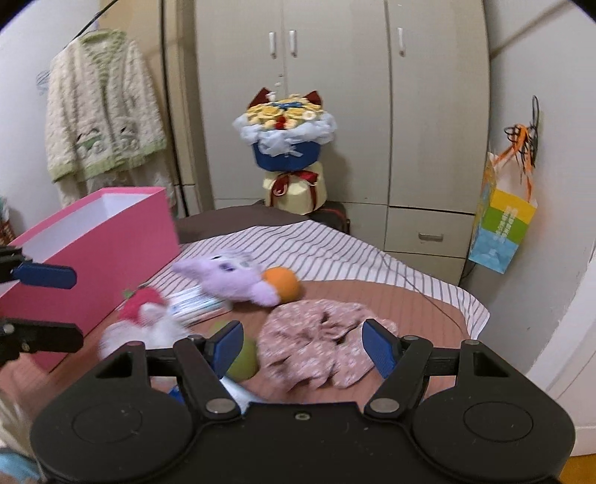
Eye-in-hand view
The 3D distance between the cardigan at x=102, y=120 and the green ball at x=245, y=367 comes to 115.4 cm.
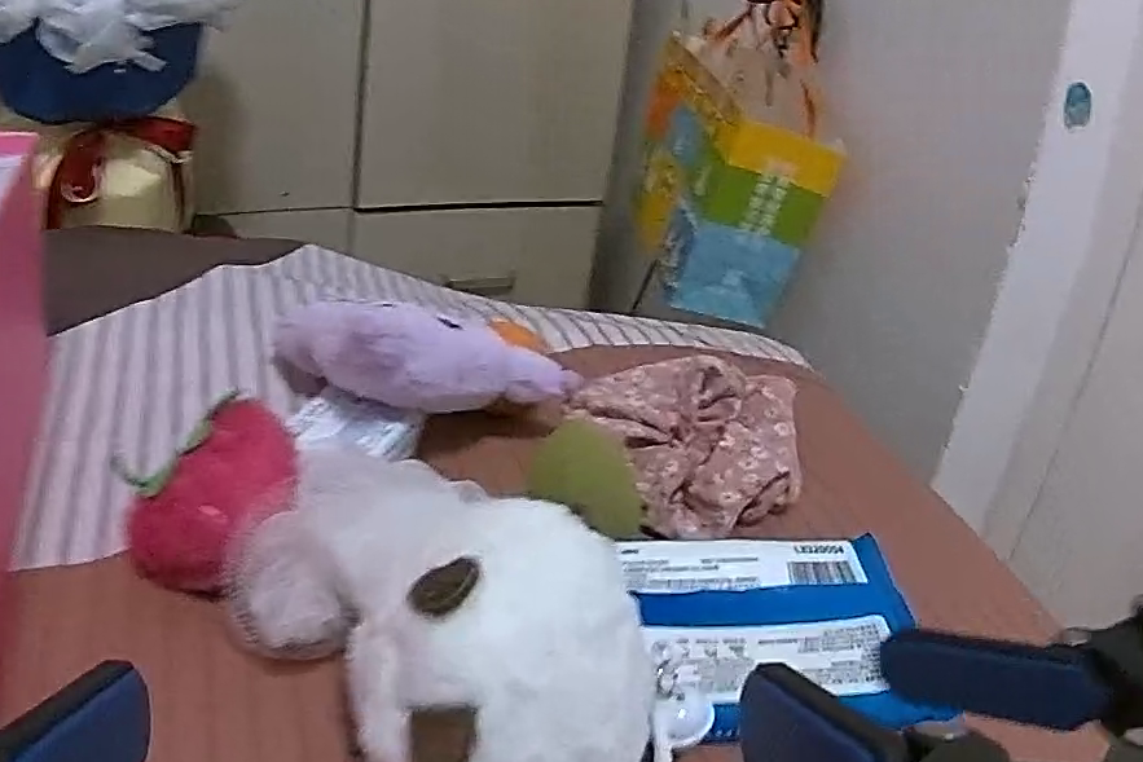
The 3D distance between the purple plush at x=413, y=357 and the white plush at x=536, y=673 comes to 16.6 cm.
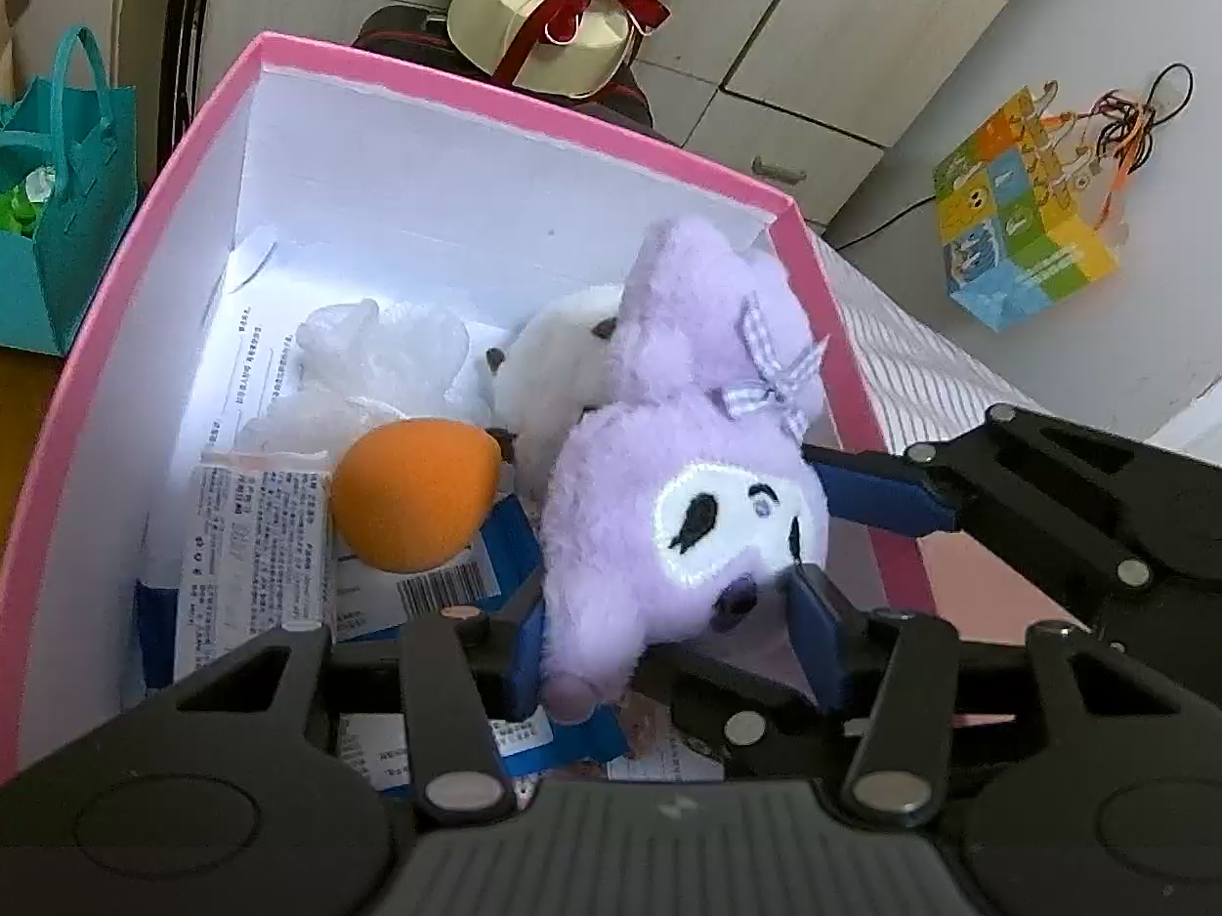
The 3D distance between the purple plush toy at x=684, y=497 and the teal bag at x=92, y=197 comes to 86.0 cm.
